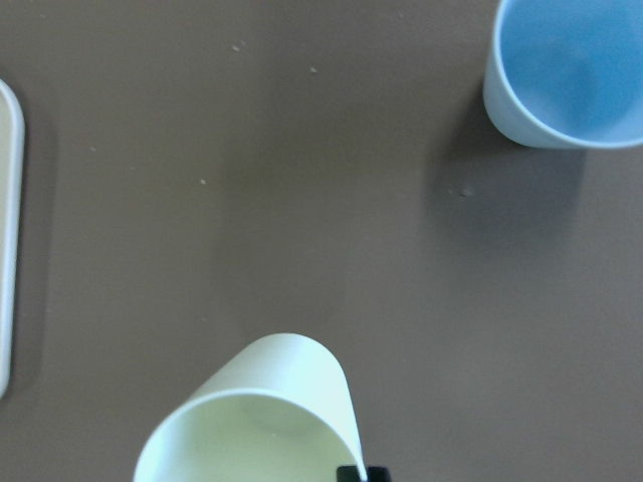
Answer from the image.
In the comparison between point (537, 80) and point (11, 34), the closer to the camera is point (537, 80).
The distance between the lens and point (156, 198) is 282 mm.
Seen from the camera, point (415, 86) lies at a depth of 252 mm.
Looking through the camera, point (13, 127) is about 291 mm away.
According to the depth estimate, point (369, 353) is 267 mm from the camera.
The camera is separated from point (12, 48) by 291 mm.
